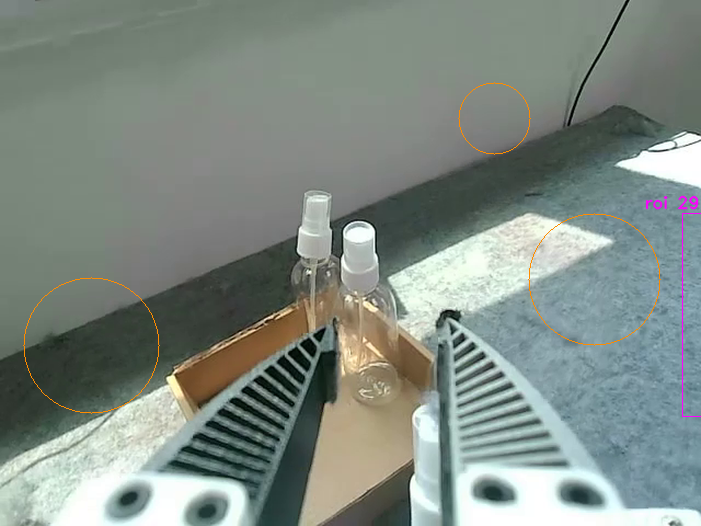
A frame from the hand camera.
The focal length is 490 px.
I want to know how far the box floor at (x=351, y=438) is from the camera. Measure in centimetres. Roughly 33.5 centimeters.
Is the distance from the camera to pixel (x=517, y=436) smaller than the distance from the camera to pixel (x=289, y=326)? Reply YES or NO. YES.
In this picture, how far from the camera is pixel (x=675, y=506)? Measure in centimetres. Roughly 27.8 centimeters.
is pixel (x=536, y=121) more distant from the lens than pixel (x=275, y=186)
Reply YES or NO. YES.
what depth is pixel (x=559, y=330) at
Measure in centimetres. Roughly 38.8 centimeters.
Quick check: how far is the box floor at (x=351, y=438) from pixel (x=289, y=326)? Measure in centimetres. Roughly 10.1 centimeters.
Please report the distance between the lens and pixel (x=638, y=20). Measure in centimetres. Roughly 63.1 centimeters.
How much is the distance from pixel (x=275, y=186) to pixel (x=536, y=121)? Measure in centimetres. Roughly 35.7 centimeters.
